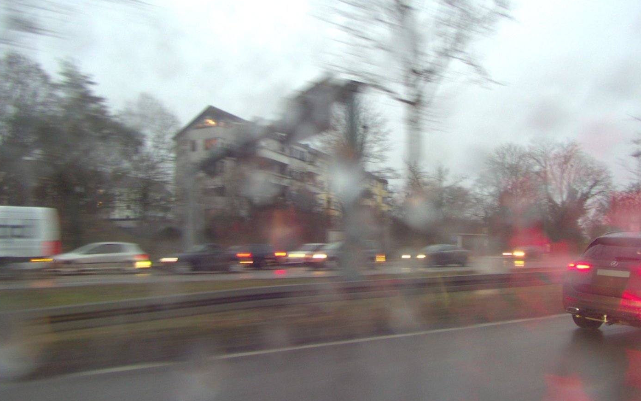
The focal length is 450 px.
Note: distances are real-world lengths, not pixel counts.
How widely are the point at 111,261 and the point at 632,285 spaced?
67.8 feet

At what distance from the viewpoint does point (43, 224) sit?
17.1m

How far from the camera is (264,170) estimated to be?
4470cm

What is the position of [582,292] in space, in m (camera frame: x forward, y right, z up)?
(6.10, 3.56, -1.21)

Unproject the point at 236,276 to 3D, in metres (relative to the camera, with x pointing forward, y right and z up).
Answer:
(12.92, -2.44, -2.10)

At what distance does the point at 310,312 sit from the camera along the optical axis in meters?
8.50

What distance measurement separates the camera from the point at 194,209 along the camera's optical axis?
105ft

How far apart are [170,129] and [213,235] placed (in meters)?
11.3

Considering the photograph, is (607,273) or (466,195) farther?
(466,195)

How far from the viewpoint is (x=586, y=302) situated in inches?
239

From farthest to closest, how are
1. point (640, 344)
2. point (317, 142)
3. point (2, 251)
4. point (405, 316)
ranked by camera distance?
point (2, 251), point (317, 142), point (405, 316), point (640, 344)

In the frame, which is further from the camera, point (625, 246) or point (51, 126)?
point (51, 126)

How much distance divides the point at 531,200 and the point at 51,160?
47.2m

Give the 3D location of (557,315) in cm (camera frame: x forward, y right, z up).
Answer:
(636, 338, -157)

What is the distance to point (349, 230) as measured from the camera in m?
13.9

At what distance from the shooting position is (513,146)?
66081mm

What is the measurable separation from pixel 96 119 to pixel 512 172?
43.2 m

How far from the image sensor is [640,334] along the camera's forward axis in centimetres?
552

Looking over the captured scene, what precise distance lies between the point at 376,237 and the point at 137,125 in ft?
79.2

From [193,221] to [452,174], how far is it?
28149 mm

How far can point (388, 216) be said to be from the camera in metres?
52.0

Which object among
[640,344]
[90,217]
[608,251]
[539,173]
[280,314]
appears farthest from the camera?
[539,173]

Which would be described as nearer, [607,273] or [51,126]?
[607,273]
